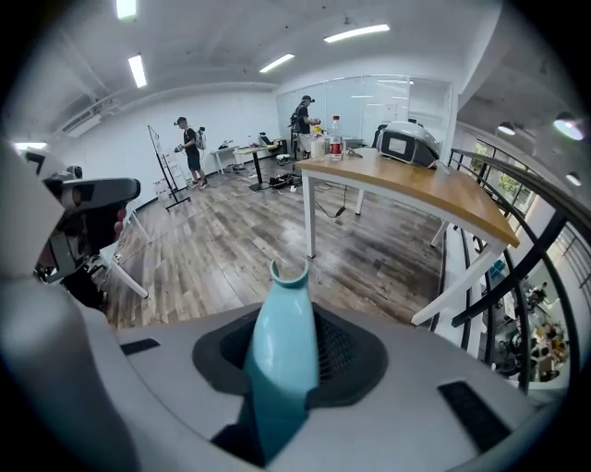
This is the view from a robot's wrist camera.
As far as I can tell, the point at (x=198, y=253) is 1.36 m from the camera.
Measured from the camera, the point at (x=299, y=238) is 1.42 m away.
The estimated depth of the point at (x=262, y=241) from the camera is 1.42 m.
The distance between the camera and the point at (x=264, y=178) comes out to 3.16 m.
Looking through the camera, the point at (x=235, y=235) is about 1.54 m away.
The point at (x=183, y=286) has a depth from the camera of 1.03 m.
